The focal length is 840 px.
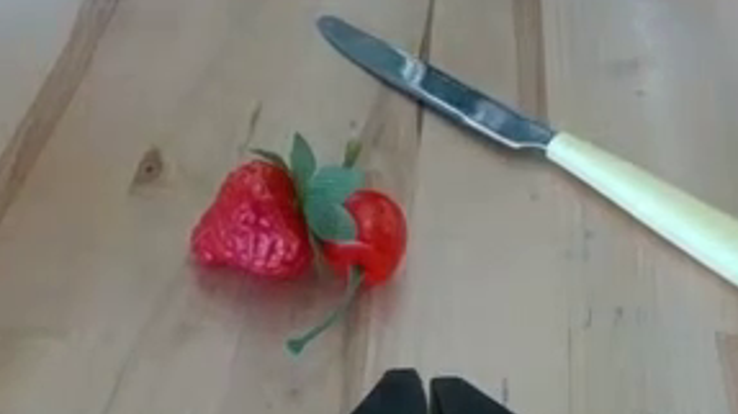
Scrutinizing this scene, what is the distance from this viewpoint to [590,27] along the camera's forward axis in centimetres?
33.8

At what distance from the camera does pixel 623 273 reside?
24.6cm

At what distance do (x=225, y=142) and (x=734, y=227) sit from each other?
0.159 meters

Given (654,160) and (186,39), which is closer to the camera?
(654,160)

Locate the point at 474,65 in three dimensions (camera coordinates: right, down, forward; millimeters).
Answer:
(39, -52, 314)

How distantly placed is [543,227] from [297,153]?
8.1cm

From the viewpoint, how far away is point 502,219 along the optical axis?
25.8 cm

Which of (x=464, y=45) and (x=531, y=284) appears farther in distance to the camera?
(x=464, y=45)

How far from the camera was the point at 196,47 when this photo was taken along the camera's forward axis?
0.309 m

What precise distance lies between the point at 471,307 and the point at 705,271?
7.4cm

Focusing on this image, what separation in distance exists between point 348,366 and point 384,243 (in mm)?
35

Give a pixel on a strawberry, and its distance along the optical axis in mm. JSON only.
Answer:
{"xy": [253, 225], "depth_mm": 220}

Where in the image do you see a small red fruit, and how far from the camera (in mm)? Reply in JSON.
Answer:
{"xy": [374, 232], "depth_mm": 226}

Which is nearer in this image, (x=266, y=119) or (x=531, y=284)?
(x=531, y=284)

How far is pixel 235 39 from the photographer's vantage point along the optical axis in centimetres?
31.3

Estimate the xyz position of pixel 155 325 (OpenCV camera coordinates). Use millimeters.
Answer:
(-57, 32, 220)

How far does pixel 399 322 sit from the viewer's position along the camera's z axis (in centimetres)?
22.7

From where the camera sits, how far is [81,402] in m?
0.202

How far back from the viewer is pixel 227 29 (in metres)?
0.318
